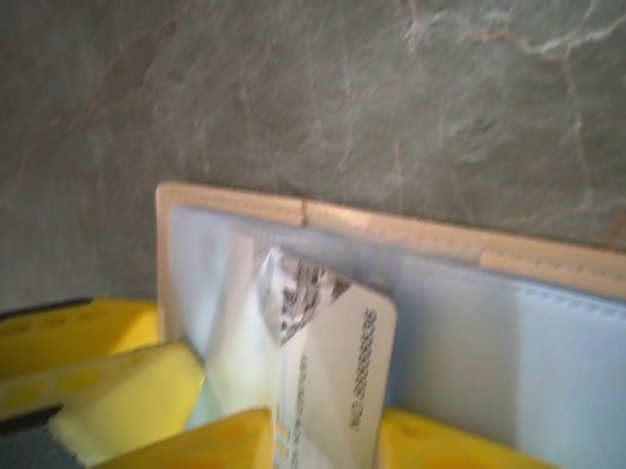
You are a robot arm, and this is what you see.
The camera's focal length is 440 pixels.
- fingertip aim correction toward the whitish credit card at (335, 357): 0.2 centimetres to the right / 1.9 centimetres up
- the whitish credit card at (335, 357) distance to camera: 8.5 centimetres
